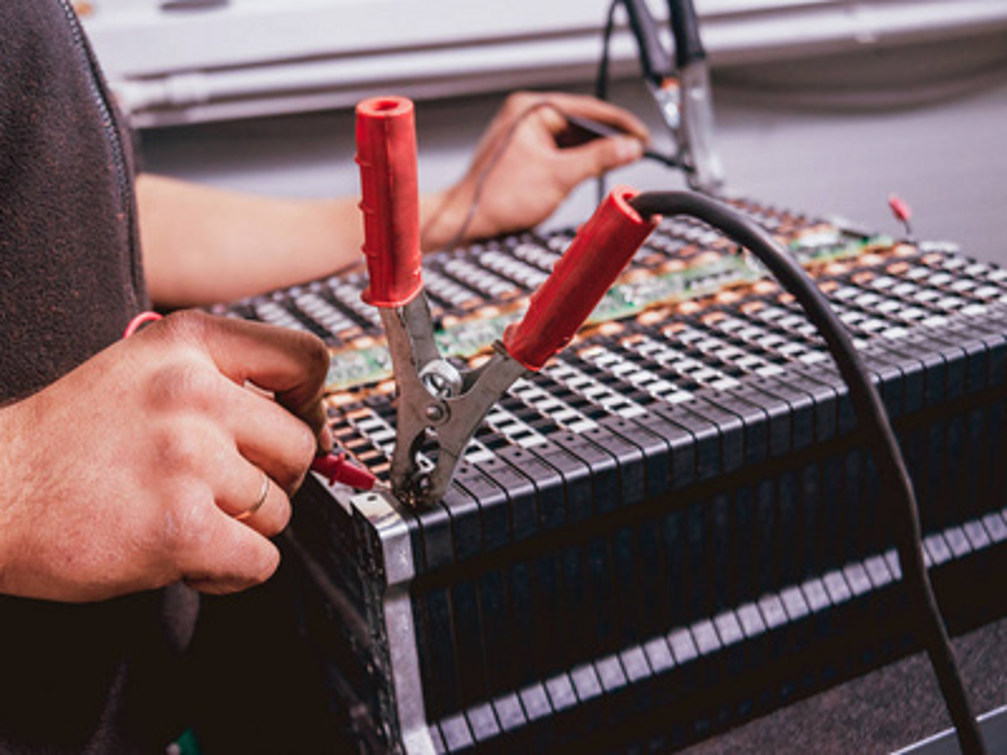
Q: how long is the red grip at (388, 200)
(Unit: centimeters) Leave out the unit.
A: 7.8
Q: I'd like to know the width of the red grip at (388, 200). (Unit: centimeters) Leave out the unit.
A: 2.1
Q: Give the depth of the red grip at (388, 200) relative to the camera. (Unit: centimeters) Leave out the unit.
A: 56.5
